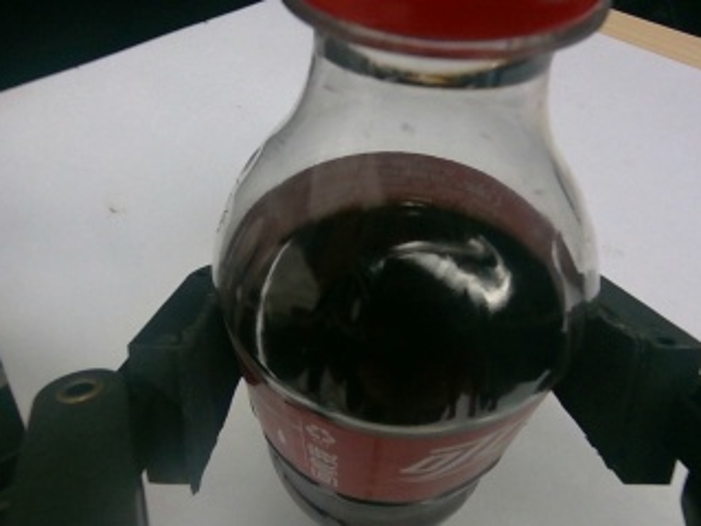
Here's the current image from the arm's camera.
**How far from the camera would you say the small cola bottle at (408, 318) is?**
6.5 cm

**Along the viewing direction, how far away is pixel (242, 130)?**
34.8 cm

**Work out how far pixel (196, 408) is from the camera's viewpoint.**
7.6 cm

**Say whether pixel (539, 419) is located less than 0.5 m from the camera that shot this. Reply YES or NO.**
YES

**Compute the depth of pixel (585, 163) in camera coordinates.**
31.2 cm

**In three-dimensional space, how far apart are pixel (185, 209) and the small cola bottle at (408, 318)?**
25.9 cm

